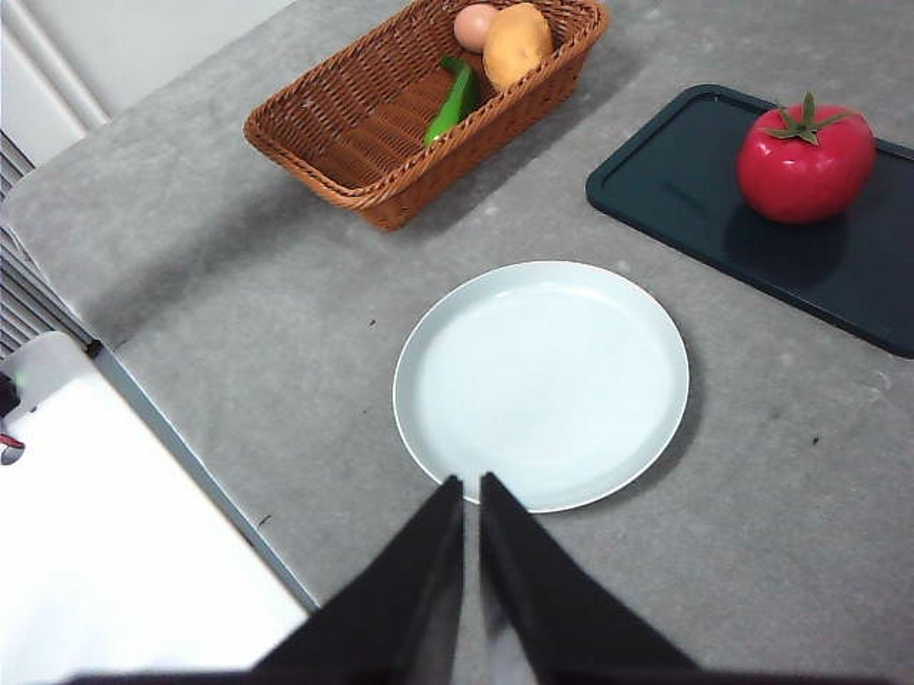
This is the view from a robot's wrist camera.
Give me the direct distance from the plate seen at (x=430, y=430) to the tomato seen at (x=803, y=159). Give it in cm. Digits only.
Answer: 28.6
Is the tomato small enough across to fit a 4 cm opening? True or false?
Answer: false
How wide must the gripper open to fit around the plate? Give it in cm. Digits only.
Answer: 18.4
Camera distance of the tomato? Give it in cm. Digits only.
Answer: 39.8
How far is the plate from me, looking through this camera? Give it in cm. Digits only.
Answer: 40.9
